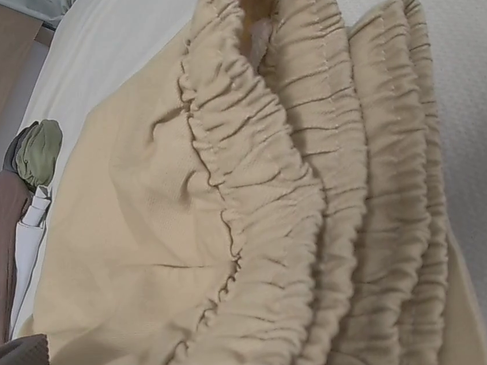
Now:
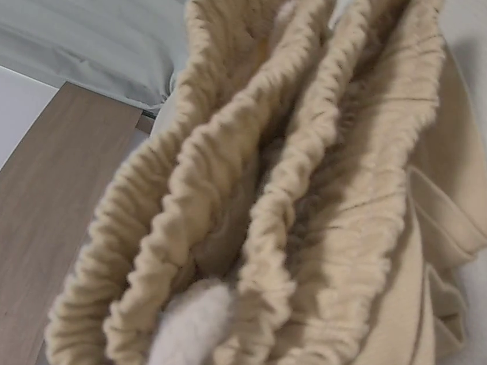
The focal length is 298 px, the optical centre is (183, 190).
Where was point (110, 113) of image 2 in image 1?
[10, 23]
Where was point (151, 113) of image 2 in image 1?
[51, 25]
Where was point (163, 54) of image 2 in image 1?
out of view
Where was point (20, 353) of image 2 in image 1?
out of view
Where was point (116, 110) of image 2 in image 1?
[15, 20]
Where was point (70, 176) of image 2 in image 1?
out of view
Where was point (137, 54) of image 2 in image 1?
out of view
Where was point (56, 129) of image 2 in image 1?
out of view
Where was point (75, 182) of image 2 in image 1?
out of view
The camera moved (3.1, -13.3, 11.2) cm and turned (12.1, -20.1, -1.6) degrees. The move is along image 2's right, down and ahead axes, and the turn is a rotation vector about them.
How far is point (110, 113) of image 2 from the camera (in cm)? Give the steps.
Same point in image 1: (10, 23)
Lens distortion: too large to triangulate
Depth by eye ≈ 127.3 cm
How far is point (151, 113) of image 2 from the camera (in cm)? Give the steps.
Same point in image 1: (51, 25)
Lens distortion: too large to triangulate
Depth by eye ≈ 134.9 cm
